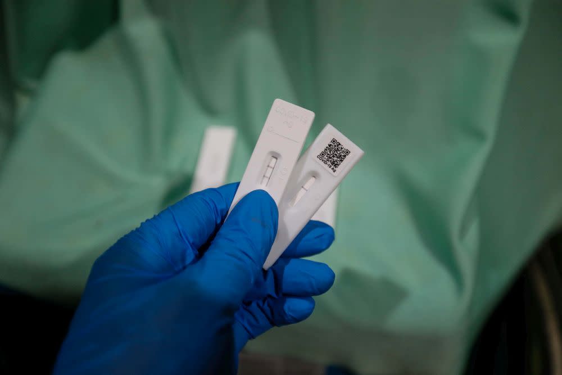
- the white rapid test cassette at column 313, row 184 to the black qr code label at column 333, row 155 dist: 0.6 in
- the white rapid test cassette at column 313, row 184 range from camera: 7.5 in
- the black qr code label z distance from camera: 7.3 in
- d(the spot at column 118, row 291, the spot at column 534, row 281): 8.8 in
- camera range to the spot at column 118, row 291: 6.8 in
- depth to the spot at column 534, row 281: 9.9 in
- closer: the spot at column 427, row 159 or the spot at column 250, row 226: the spot at column 250, row 226
